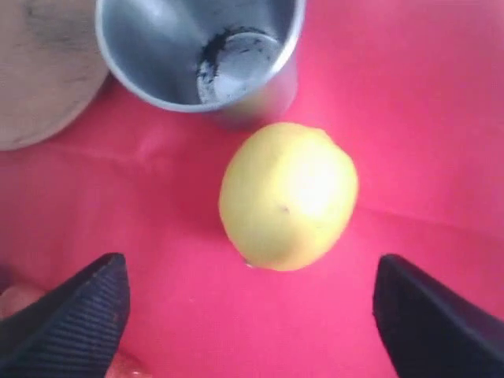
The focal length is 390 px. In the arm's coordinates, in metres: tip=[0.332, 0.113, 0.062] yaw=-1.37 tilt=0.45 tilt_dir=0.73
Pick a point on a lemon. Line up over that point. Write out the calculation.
Lemon: pixel (287, 193)
Going straight down, the gripper lands at: (273, 260)
Error right in the picture ~ 0.007 m
Error up in the picture ~ 0.027 m
Picture right, in the arm's axes = (cos(yaw), sin(yaw)) = (cos(-1.37), sin(-1.37)) = (0.199, -0.980)
Picture up, in the arm's axes = (-sin(yaw), cos(yaw)) = (0.980, 0.199)
Move = error right * picture right + error up * picture up = 0.007 * (0.199, -0.980) + 0.027 * (0.980, 0.199) = (0.028, -0.001) m
Goal = tip + move = (0.332, 0.113) + (0.028, -0.001) = (0.360, 0.112) m
Distance to move = sqrt(0.028**2 + (-0.001)**2) = 0.028 m
Lined up before the move (within 0.02 m)? 0.028 >= 0.02, so no
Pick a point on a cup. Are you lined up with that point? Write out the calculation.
Cup: pixel (205, 47)
Going straight down, the gripper lands at: (273, 260)
Error right in the picture ~ -0.048 m
Error up in the picture ~ 0.106 m
Picture right, in the arm's axes = (cos(yaw), sin(yaw)) = (cos(-1.37), sin(-1.37)) = (0.199, -0.980)
Picture up, in the arm's axes = (-sin(yaw), cos(yaw)) = (0.980, 0.199)
Move = error right * picture right + error up * picture up = -0.048 * (0.199, -0.980) + 0.106 * (0.980, 0.199) = (0.094, 0.068) m
Goal = tip + move = (0.332, 0.113) + (0.094, 0.068) = (0.426, 0.181) m
Distance to move = sqrt(0.094**2 + 0.068**2) = 0.116 m
Lined up (within 0.02 m)? 0.116 >= 0.02, so no
